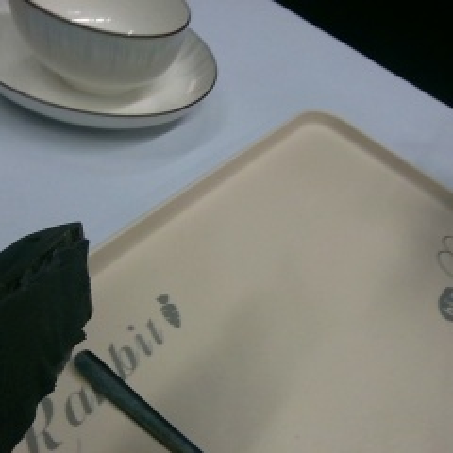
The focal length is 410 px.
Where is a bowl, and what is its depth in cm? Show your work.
Location: (106, 42)
Endpoints: (29, 47), (180, 47)
Span in pixels = 180 − 29 = 151 px
True span ≈ 9.4 cm
Depth = focal length × true span / span in pixels = 410 × 9.4 / 151 = 25.5 cm
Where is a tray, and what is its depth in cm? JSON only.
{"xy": [285, 325], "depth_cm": 22.9}
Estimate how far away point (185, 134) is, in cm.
31.6
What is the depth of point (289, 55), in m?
0.469
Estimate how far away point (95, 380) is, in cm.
17.7
